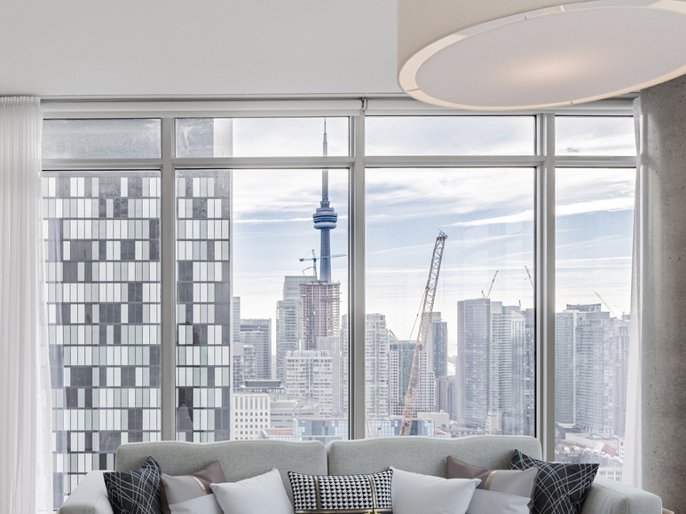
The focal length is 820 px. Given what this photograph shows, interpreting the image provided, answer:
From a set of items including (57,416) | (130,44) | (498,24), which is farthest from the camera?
(57,416)

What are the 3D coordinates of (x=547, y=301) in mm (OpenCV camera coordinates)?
(1113, 272, 4970)

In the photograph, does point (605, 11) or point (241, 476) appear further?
point (241, 476)

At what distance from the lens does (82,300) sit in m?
4.48

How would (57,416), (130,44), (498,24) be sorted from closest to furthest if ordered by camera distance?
(498,24) < (130,44) < (57,416)

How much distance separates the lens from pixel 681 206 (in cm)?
436

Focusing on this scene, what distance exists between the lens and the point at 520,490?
3.95 metres

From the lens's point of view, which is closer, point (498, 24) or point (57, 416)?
point (498, 24)

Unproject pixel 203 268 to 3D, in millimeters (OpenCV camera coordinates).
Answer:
(-812, 74, 4647)

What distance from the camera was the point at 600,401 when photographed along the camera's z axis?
4.97 m

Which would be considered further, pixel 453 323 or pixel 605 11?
pixel 453 323

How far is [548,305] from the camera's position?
16.3ft

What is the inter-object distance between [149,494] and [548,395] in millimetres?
2417

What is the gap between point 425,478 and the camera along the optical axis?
158 inches

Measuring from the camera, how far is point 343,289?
479 cm

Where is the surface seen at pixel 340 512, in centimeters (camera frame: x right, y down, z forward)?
(-3, 122, 388)

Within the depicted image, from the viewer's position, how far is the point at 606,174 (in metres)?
5.07

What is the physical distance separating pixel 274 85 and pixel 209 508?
2226mm

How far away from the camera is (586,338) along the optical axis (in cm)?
498

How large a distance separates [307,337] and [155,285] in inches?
36.0

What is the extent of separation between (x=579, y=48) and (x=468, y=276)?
111 inches

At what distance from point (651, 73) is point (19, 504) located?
3.50 m

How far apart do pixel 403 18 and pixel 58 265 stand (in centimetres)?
295
